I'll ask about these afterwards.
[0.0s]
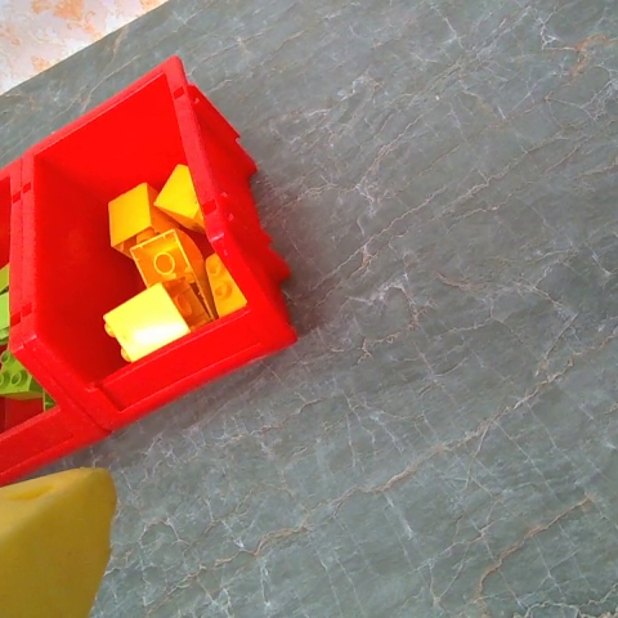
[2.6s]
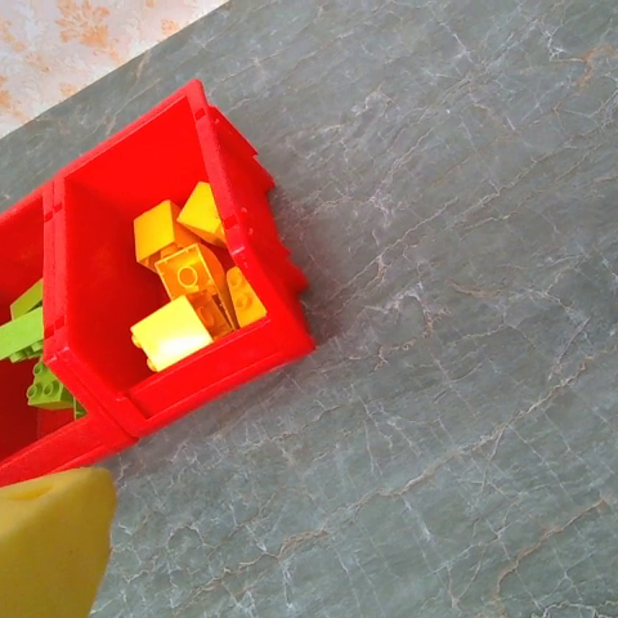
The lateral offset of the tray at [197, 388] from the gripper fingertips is 9.3 centimetres to the left.
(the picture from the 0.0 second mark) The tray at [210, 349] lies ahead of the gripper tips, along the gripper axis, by 15.1 centimetres.
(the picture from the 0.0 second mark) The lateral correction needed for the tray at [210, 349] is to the left.
